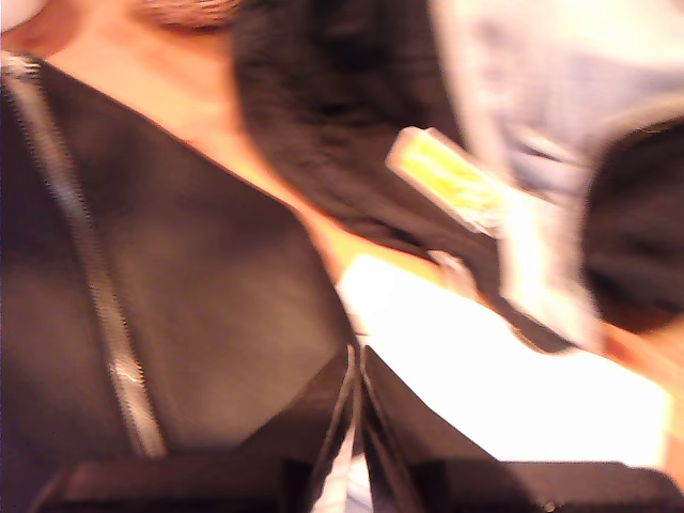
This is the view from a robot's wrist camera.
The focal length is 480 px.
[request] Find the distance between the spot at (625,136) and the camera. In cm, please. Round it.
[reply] 30 centimeters
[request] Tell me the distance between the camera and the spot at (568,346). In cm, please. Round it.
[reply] 30 centimeters
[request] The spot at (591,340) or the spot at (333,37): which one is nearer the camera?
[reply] the spot at (591,340)
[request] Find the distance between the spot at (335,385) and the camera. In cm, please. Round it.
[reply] 11 centimeters
